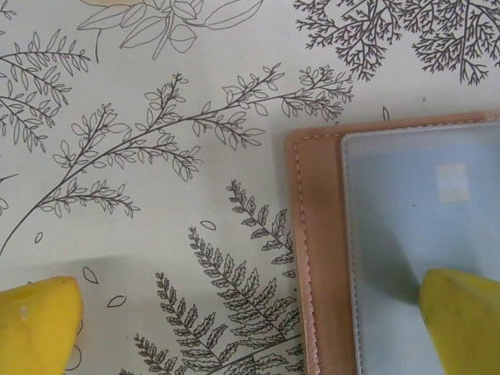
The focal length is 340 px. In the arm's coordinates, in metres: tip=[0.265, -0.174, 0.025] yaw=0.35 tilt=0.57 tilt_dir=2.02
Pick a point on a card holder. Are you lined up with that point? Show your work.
Card holder: pixel (313, 149)
Where the gripper would land: (252, 280)
Offset right in the picture ≈ 0.020 m
Offset up in the picture ≈ 0.040 m
Picture right, in the arm's axes = (cos(yaw), sin(yaw)) = (cos(0.35), sin(0.35)) = (0.939, 0.343)
Picture up, in the arm's axes = (-sin(yaw), cos(yaw)) = (-0.343, 0.939)
Move = offset right × picture right + offset up × picture up = 0.020 × (0.939, 0.343) + 0.040 × (-0.343, 0.939) = (0.005, 0.044) m
Target = tip + move = (0.265, -0.174) + (0.005, 0.044) = (0.270, -0.130) m
Distance to move = √(0.005² + 0.044²) = 0.044 m
Lined up (within 0.02 m)? 0.044 ≥ 0.02, so no
